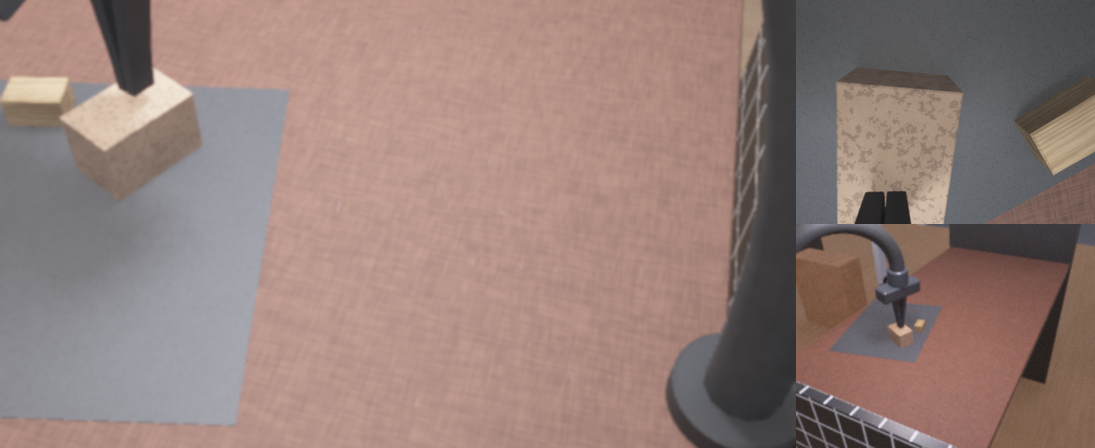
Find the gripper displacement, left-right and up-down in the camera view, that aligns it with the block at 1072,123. right by 9.9 centimetres; up by 2.6 centimetres
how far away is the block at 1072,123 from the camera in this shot 16.4 centimetres
